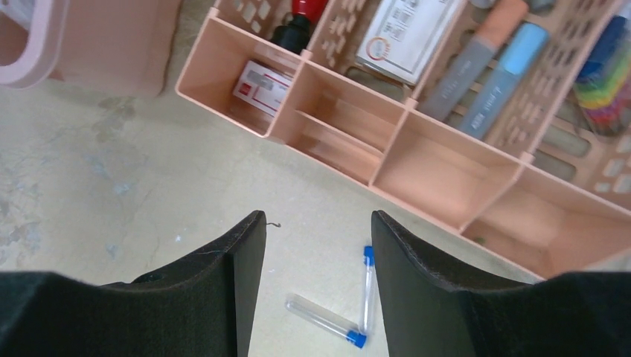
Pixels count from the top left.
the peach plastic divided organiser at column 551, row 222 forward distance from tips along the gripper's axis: 0.06m
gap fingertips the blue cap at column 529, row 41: 0.24m
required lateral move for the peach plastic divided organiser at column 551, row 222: right
